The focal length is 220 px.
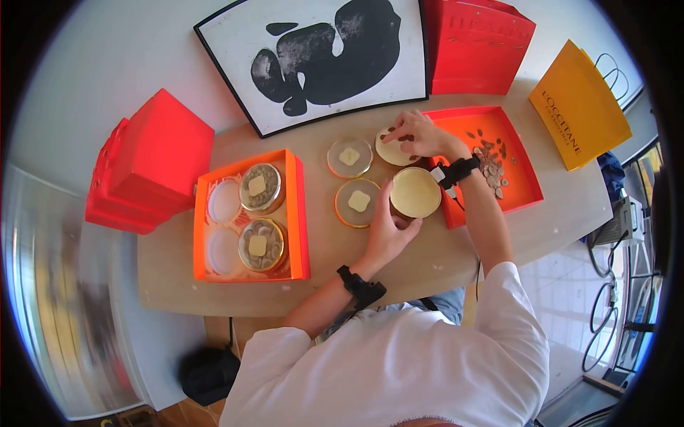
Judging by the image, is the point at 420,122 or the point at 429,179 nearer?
the point at 420,122

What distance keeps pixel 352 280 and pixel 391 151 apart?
0.295m

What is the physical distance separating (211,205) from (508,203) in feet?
2.530

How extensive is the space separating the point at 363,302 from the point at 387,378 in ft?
0.743

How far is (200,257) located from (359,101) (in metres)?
0.578

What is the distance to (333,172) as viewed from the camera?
0.515 meters

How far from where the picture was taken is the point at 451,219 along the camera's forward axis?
15.95 inches

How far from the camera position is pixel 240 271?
46.1 centimetres

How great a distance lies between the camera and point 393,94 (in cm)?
49.1

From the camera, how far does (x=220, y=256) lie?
500 mm

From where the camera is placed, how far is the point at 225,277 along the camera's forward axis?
0.468 m

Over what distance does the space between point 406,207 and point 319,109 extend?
33.7 cm

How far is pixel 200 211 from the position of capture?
1.639 ft

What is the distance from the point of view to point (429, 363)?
0.206m

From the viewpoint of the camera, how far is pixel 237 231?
486mm

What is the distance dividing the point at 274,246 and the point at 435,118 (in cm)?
52.2

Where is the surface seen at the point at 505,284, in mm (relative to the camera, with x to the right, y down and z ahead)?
(271, 103, 261)

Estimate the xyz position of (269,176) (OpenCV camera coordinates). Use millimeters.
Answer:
(-148, -97, 464)

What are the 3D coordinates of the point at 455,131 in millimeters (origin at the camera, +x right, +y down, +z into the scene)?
(316, -236, 484)
